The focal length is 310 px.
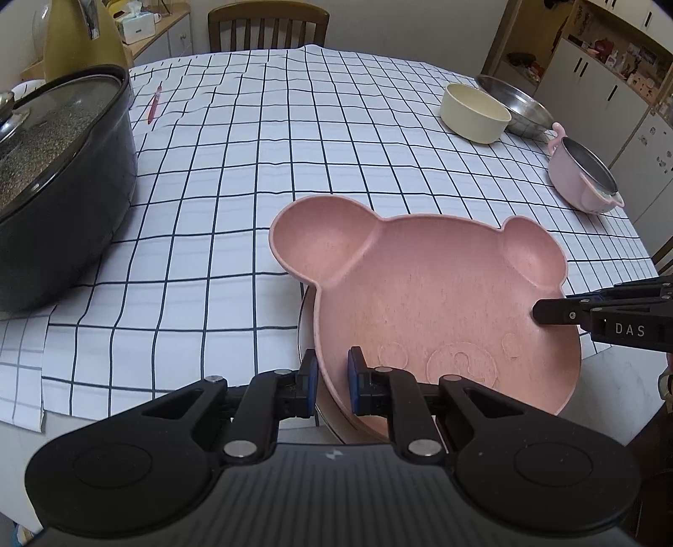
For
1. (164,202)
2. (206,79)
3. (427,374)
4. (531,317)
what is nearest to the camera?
(427,374)

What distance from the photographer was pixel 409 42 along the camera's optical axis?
3.353 feet

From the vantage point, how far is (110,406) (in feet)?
0.574

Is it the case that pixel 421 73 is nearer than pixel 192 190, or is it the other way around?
pixel 192 190

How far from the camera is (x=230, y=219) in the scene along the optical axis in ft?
0.912

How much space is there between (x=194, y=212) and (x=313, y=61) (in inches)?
17.05

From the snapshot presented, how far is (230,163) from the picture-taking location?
31.8 centimetres

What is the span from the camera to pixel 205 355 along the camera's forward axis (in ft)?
0.686

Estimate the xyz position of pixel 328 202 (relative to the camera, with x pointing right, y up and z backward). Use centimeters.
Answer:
(-0.3, 4.9, -19.5)

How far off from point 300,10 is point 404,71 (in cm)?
63.3

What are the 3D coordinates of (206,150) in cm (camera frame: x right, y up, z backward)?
(-14.8, 15.3, -32.6)

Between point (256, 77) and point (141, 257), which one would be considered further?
point (256, 77)

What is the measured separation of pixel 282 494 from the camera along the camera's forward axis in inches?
1.85

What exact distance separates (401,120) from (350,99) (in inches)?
3.41

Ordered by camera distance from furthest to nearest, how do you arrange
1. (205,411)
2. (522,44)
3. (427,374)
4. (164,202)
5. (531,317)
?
(522,44), (164,202), (531,317), (427,374), (205,411)

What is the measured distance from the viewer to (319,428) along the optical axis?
0.634 ft

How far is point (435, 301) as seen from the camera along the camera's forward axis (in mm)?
199

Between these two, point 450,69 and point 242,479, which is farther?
point 450,69

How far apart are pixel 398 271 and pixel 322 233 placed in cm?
5.4

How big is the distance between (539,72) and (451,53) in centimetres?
167.1

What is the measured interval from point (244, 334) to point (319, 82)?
43.2cm

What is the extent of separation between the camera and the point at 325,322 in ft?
0.513

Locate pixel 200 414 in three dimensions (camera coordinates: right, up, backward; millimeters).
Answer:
(-34, -34, -70)
